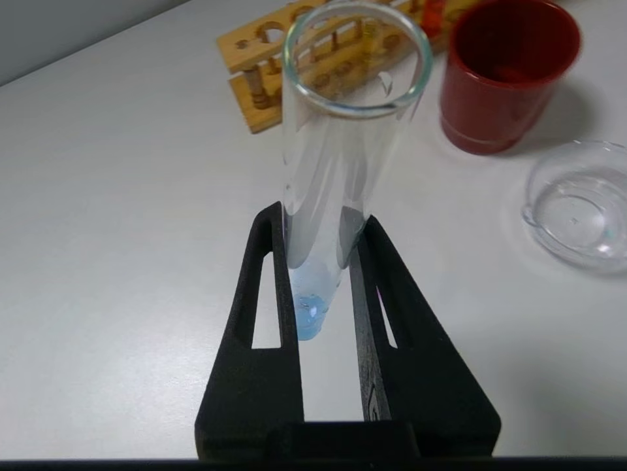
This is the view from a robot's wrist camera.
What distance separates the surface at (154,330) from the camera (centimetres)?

About 34.0 cm

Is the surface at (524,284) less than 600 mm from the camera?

Yes

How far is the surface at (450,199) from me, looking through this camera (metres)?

About 0.348 m

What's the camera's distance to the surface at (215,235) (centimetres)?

About 36.5 cm

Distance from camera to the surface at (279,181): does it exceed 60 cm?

No

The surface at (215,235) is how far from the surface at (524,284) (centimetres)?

About 24.6 cm

